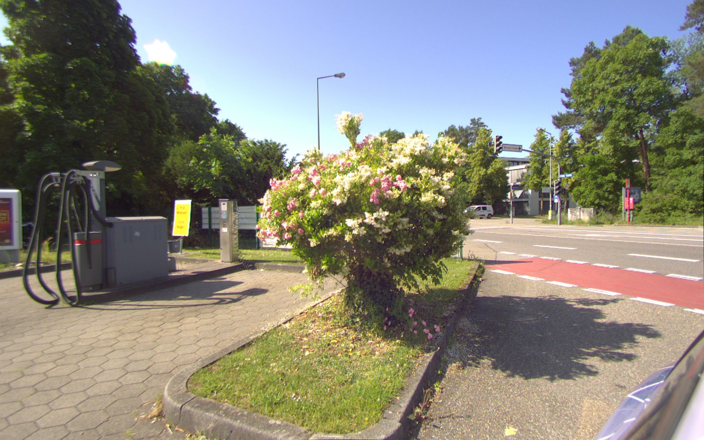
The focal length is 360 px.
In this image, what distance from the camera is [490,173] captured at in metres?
52.4

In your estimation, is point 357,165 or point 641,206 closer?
point 357,165

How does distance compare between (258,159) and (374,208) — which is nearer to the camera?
(374,208)

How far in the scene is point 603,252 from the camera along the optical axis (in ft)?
31.8

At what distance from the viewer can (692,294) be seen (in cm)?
564

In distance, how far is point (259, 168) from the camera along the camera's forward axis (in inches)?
663

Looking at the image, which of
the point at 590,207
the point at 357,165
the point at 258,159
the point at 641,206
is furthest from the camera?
the point at 590,207

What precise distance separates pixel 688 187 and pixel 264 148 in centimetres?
2954

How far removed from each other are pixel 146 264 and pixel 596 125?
40.7 meters

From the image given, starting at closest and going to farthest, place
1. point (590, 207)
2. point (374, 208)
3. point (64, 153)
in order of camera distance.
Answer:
point (374, 208)
point (64, 153)
point (590, 207)

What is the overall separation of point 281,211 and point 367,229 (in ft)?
3.11

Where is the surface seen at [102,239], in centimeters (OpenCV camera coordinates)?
(-393, 37, 583)

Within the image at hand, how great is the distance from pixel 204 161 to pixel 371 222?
1576 centimetres

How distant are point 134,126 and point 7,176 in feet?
17.3

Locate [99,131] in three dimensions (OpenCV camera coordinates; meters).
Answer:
(-8.73, -2.87, 12.84)

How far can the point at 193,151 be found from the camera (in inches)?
791

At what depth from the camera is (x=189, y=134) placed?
49143 mm

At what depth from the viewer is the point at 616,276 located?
6989mm

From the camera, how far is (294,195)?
3.90 m

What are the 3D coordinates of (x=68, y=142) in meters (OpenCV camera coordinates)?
(-9.50, -2.42, 12.40)

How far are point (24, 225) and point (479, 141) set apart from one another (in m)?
53.7

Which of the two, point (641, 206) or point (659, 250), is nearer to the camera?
point (659, 250)

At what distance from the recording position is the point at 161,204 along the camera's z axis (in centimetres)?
1921
